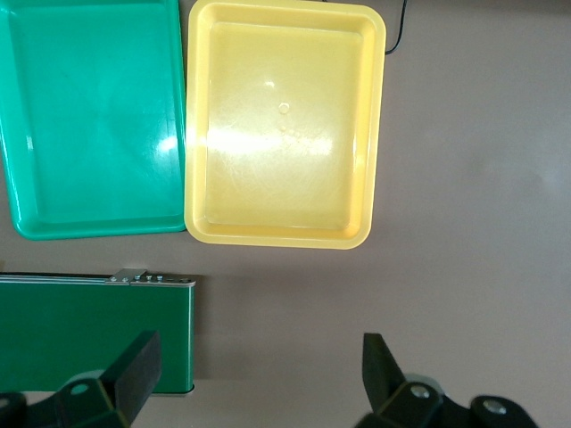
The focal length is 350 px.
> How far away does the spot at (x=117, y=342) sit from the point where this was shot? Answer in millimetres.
Roughly 455 mm.
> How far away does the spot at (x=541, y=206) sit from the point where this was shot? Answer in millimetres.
Roughly 535 mm.
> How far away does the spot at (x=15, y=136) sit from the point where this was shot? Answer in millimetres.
Roughly 472 mm.
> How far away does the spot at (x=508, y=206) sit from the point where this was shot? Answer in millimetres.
Roughly 533 mm.
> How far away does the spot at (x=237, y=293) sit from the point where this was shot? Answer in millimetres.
Roughly 528 mm.
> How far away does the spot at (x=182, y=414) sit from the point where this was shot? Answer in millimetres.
Roughly 547 mm.
